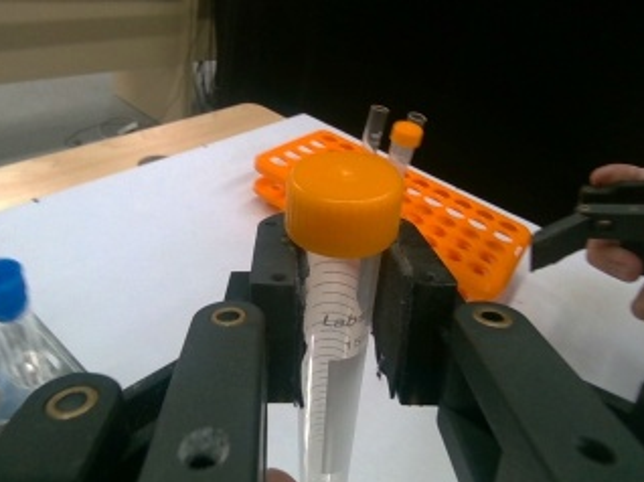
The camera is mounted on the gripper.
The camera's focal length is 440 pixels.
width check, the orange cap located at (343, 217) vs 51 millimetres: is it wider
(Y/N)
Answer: N
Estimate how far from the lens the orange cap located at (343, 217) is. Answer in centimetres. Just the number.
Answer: 8.5
